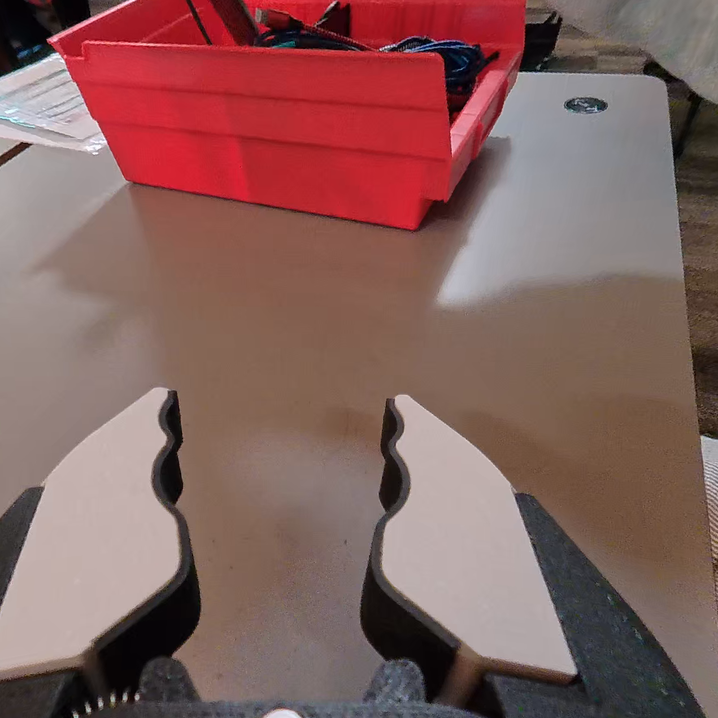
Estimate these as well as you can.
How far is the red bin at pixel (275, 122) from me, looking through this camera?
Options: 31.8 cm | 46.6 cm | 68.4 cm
31.8 cm
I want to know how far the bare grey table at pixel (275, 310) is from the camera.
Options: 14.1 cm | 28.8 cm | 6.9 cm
28.8 cm
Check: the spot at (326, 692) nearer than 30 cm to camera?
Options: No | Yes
Yes
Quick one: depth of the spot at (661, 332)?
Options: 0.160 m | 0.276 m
0.276 m
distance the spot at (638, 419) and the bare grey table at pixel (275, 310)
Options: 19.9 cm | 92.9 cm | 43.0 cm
19.9 cm
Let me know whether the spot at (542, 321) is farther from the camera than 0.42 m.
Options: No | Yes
No
